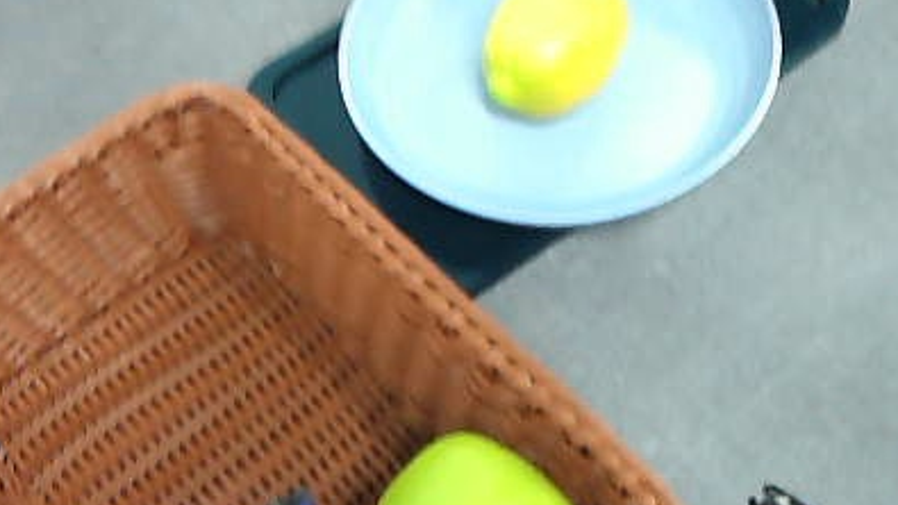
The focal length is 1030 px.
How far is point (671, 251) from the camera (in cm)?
45.4
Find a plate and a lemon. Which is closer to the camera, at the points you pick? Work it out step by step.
Plate: pixel (699, 89), depth ≈ 48.2 cm
Lemon: pixel (555, 35), depth ≈ 43.8 cm
Comparison: 43.8 < 48.2
Answer: lemon
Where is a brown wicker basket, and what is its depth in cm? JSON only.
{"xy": [87, 337], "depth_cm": 43.1}
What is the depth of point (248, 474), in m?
0.40
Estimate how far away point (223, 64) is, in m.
0.52
